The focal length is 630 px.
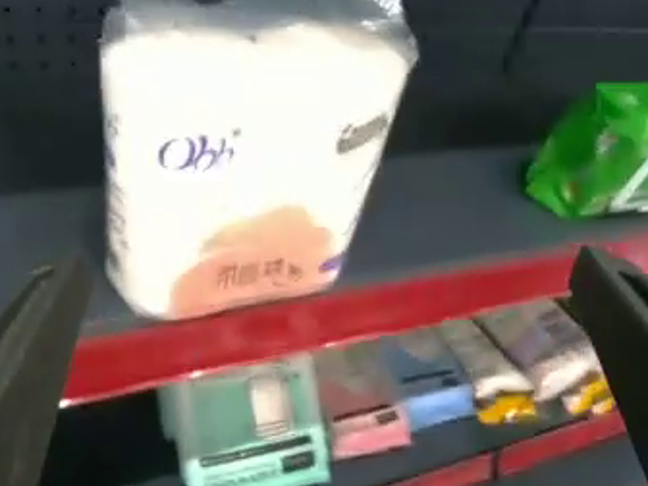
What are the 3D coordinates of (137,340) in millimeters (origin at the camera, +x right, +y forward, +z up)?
(-113, 362, -59)

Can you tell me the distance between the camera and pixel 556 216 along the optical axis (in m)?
0.567

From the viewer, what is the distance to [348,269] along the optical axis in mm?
447

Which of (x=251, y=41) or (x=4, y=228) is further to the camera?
(x=4, y=228)

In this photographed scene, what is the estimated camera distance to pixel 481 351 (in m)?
0.946

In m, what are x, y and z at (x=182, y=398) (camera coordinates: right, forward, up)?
(-0.162, 0.675, -0.174)

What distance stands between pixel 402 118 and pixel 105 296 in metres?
0.359

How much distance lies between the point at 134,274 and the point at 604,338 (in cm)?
28.6

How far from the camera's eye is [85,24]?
0.513 metres

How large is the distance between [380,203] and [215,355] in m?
0.192

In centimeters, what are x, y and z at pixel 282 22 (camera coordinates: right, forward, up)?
(-2.2, 31.3, 10.6)

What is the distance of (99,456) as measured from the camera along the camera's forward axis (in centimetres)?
68.2

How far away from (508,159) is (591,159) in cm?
9.4

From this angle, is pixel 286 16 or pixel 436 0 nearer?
pixel 286 16

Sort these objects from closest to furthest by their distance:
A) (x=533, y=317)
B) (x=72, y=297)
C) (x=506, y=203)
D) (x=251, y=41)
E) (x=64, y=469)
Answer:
(x=72, y=297)
(x=251, y=41)
(x=506, y=203)
(x=64, y=469)
(x=533, y=317)

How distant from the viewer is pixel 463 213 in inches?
20.90

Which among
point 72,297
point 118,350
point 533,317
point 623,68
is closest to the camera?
point 72,297

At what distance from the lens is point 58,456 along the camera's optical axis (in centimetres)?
67.4

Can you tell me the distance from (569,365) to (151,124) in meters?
0.825

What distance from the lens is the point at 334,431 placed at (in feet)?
2.544

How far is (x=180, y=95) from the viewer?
28.3cm

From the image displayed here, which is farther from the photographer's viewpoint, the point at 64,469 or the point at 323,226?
the point at 64,469

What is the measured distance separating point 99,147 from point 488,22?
47.4 cm
